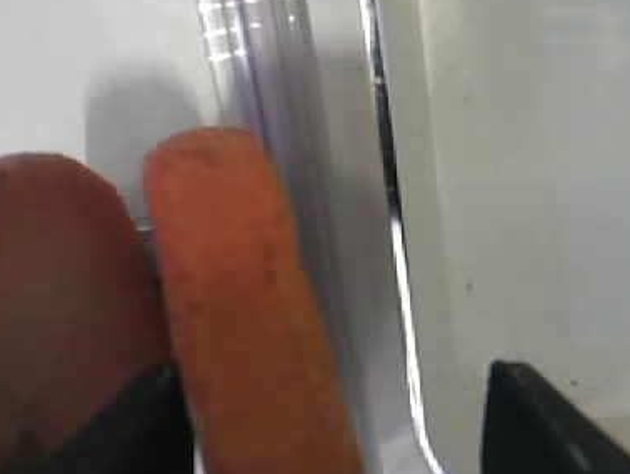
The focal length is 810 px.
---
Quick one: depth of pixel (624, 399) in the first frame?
19.1 centimetres
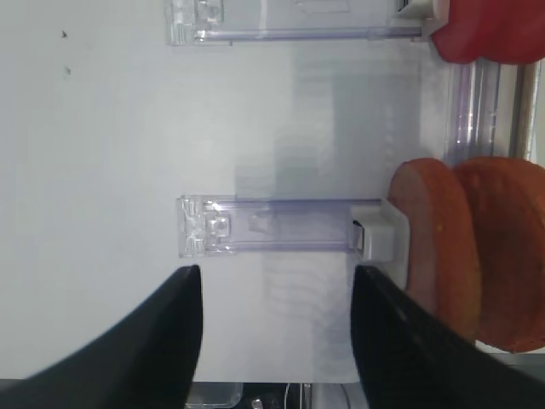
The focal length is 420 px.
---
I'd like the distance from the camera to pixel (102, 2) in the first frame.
16.6 centimetres
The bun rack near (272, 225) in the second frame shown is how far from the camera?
26.3 centimetres
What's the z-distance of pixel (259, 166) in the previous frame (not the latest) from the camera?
11.2 centimetres
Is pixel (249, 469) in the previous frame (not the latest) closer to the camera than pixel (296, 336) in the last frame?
Yes
